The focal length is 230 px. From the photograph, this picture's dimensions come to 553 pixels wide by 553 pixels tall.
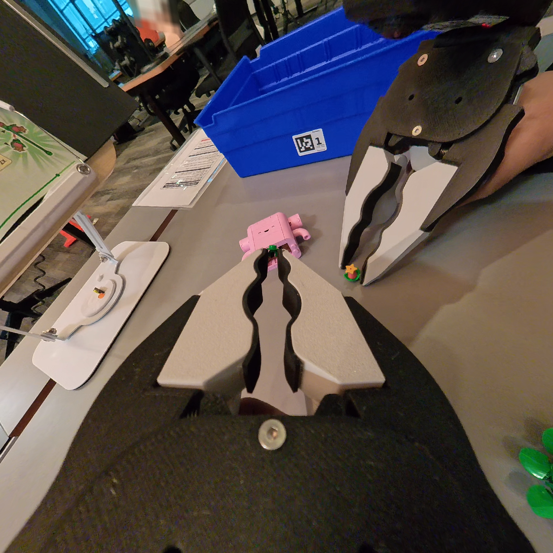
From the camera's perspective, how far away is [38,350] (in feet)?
1.145

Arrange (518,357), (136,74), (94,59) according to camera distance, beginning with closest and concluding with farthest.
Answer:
(518,357) → (136,74) → (94,59)

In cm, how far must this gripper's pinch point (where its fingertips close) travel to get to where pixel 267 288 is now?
9.9

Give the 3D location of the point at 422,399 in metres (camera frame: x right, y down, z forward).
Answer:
(0.038, 0.032, 0.061)

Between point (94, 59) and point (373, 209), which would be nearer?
point (373, 209)

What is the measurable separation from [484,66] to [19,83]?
15.84 inches

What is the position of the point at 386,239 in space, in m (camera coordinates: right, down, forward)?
(0.083, -0.028, 0.176)

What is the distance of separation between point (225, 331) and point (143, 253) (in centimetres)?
36.7

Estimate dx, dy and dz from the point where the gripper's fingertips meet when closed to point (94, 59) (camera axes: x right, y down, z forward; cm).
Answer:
(-328.2, -390.7, 403.4)

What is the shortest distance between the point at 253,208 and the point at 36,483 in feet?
1.249

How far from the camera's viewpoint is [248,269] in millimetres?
113

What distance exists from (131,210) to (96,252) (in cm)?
11.6

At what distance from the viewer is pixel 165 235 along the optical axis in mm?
393

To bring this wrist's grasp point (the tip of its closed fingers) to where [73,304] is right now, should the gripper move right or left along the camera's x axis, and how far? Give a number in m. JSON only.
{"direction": "left", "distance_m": 0.335}

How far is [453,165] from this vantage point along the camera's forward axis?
0.465 ft

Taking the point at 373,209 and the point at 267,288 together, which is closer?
the point at 373,209

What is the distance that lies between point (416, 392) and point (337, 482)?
1.30 inches

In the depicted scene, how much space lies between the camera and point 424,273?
0.192 meters

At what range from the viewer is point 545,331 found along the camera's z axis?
5.68 inches

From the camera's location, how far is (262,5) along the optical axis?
3000 mm

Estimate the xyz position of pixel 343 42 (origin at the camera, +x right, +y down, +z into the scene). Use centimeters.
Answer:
(10.3, -35.9, 35.6)

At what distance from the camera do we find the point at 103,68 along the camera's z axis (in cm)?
394.2

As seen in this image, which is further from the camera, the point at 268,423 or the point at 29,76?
the point at 29,76

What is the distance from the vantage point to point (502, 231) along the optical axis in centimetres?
18.5

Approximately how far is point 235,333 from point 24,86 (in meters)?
0.367

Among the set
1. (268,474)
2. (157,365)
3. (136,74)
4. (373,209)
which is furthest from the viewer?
(136,74)

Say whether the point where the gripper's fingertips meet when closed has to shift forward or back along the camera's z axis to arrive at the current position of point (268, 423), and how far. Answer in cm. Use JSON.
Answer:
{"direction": "back", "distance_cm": 10.0}
